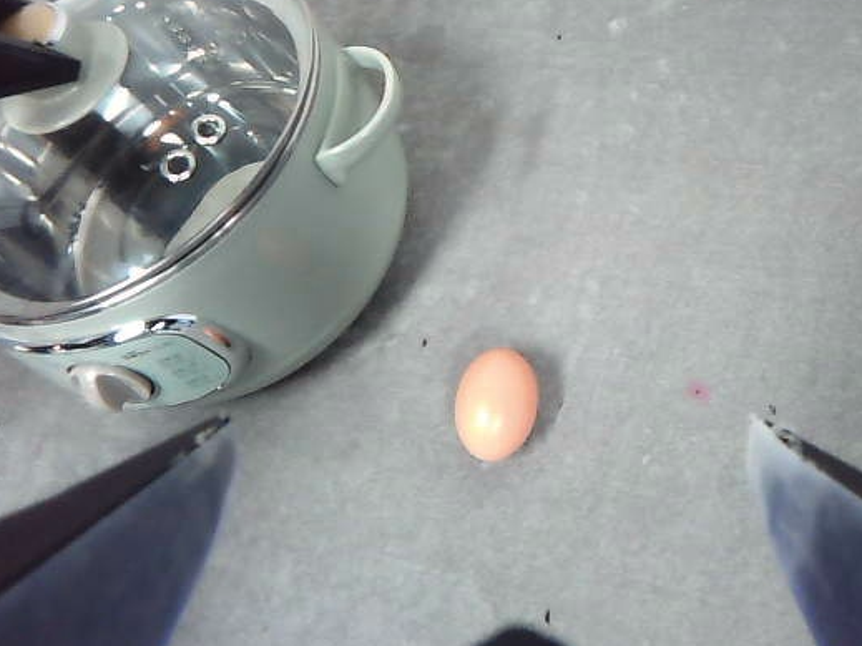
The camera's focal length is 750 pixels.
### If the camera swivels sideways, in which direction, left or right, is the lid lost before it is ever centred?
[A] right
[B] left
[A]

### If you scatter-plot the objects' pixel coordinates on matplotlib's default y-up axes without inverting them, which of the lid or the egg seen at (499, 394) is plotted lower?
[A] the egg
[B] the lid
[B]

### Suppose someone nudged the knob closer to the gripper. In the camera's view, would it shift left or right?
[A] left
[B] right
[B]

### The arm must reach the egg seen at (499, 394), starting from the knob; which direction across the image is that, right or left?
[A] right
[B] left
[A]

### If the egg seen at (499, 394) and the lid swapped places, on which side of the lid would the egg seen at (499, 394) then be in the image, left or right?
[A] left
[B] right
[A]

